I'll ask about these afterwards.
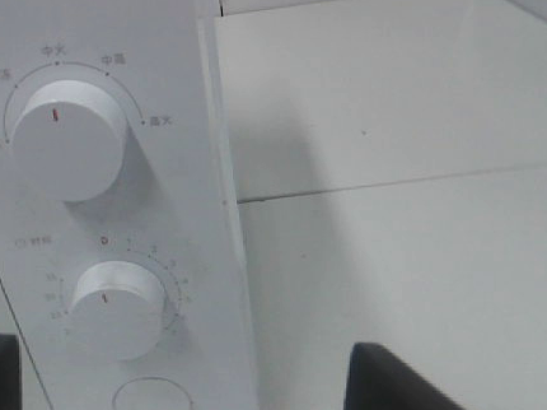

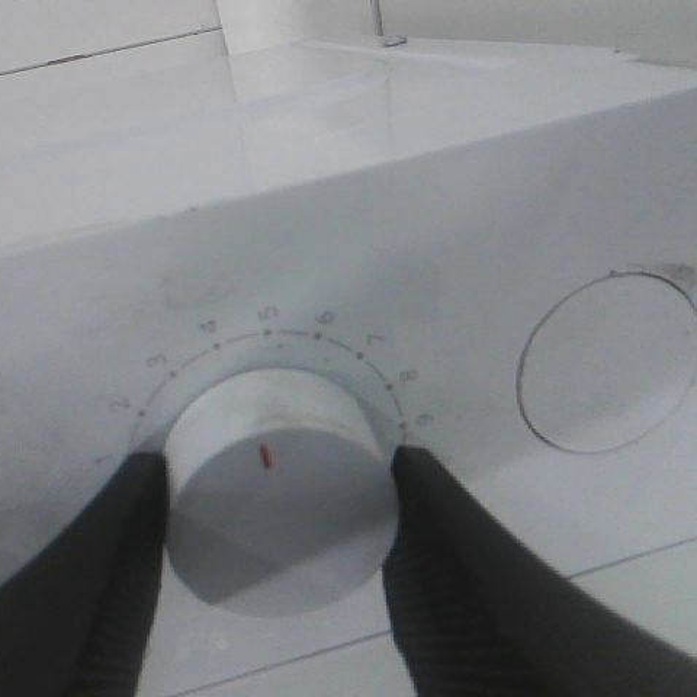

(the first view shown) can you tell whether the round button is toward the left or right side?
left
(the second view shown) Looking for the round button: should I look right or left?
right
